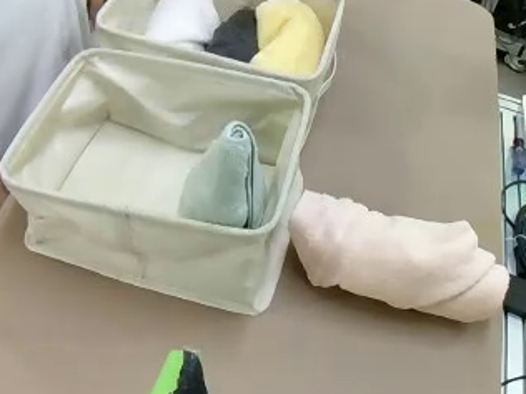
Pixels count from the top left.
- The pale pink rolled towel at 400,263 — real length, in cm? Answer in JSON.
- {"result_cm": 23.5}
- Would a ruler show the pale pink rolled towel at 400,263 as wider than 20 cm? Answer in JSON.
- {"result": false}
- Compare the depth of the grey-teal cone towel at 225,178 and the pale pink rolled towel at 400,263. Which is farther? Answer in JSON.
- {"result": "pale pink rolled towel"}
